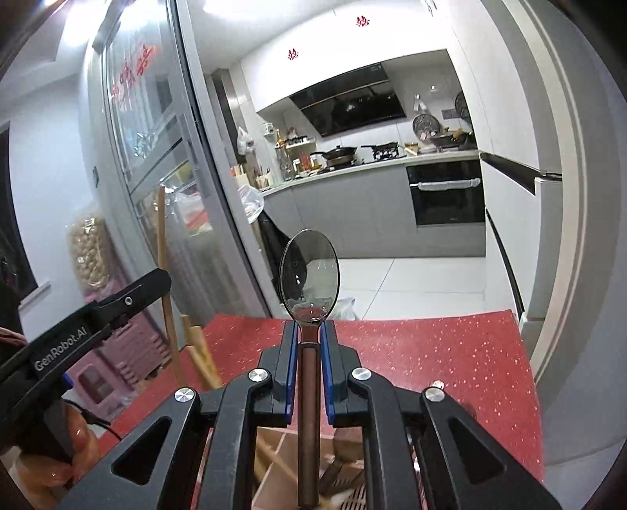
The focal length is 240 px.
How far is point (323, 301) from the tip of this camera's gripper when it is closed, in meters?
0.02

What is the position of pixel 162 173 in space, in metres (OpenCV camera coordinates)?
(-0.439, -0.283, 0.590)

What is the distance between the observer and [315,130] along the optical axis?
6.824ft

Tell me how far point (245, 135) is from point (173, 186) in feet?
5.89

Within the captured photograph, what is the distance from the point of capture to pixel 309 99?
1.74 metres

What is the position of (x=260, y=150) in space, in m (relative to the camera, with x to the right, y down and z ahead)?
(-0.462, -1.166, 2.152)

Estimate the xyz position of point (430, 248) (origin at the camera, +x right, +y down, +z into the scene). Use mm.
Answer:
(927, -144, 1653)

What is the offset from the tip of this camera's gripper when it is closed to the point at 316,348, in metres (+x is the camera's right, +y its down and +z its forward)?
(0.003, 0.004, -0.013)

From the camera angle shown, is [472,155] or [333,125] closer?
[472,155]

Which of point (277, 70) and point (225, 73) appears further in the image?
point (225, 73)

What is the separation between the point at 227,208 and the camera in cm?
52.0

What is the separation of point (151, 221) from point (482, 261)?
2.01 meters

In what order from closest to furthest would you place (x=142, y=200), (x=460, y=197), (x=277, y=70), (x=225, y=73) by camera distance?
(x=142, y=200), (x=460, y=197), (x=277, y=70), (x=225, y=73)

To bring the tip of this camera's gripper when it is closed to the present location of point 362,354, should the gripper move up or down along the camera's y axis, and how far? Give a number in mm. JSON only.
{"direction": "down", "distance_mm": 115}

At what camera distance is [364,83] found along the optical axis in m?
1.45

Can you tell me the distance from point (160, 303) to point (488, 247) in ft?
5.35

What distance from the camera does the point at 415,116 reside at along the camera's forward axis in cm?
155.8

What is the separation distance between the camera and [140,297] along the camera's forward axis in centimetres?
12.0

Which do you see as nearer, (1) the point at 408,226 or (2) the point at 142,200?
(2) the point at 142,200

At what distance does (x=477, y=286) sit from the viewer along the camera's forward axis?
1226 mm

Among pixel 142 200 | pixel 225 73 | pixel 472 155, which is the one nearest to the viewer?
pixel 142 200

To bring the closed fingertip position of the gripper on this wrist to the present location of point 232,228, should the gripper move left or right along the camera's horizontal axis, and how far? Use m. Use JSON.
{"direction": "left", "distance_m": 0.174}

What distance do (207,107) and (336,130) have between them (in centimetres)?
183.4

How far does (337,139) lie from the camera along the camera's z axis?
203.5 centimetres

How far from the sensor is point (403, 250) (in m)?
1.79

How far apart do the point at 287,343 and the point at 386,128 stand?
217.4 cm

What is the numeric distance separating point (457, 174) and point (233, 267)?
4.965 feet
